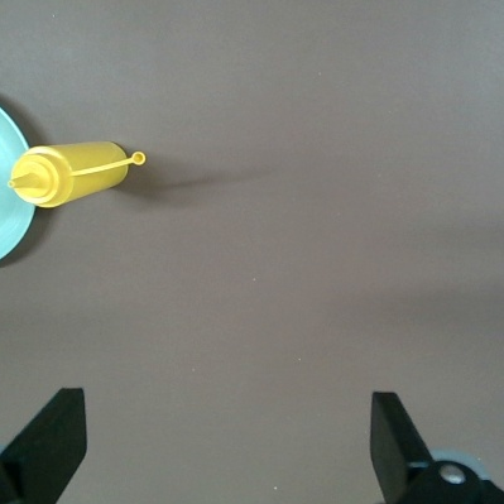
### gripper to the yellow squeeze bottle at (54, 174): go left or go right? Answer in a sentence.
Horizontally, the yellow squeeze bottle at (54, 174) is offset from the gripper to the left.

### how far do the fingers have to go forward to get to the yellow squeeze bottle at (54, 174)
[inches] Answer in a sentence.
In the gripper's forward direction, the gap from the tips to the yellow squeeze bottle at (54, 174) measures 8.6 inches.

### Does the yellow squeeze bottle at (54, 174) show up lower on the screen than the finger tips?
No.

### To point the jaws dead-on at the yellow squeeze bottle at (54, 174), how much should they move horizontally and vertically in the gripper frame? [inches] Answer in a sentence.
In the tool frame, pointing the fingers straight at the yellow squeeze bottle at (54, 174) calls for a shift of 5.8 inches to the left and 2.9 inches up.

